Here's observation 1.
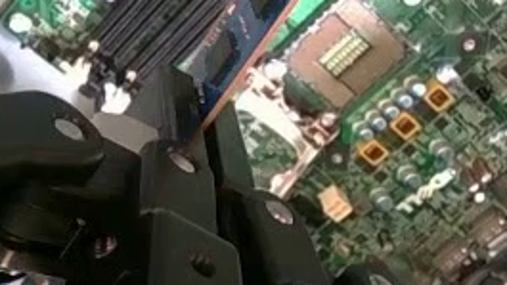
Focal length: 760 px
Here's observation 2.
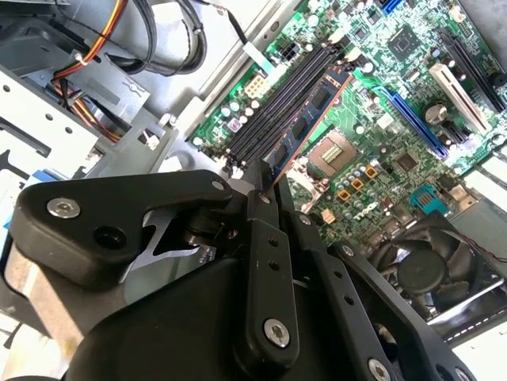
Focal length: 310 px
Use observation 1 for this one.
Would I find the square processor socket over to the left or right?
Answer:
Right.
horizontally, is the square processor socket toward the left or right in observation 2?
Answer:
Right.
